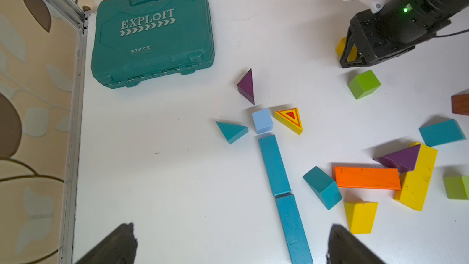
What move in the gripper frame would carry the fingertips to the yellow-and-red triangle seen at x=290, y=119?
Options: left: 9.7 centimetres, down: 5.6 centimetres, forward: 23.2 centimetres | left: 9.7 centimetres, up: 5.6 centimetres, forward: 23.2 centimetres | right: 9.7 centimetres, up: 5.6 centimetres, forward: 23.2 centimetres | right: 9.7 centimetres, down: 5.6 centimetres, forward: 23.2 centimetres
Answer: right: 9.7 centimetres, down: 5.6 centimetres, forward: 23.2 centimetres
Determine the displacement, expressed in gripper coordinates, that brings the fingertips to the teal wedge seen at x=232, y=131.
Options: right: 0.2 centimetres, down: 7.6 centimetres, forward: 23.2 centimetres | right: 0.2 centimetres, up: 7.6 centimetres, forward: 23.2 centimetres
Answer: right: 0.2 centimetres, down: 7.6 centimetres, forward: 23.2 centimetres
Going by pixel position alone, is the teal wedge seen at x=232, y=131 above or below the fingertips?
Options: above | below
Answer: above
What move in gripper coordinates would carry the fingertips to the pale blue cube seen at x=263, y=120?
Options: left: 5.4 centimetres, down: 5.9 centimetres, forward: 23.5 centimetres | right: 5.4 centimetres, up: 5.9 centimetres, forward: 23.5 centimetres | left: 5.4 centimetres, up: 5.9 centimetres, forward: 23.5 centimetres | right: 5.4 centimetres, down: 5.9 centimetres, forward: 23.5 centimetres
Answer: right: 5.4 centimetres, down: 5.9 centimetres, forward: 23.5 centimetres
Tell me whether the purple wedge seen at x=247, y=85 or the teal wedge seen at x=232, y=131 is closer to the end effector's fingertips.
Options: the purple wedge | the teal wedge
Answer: the teal wedge
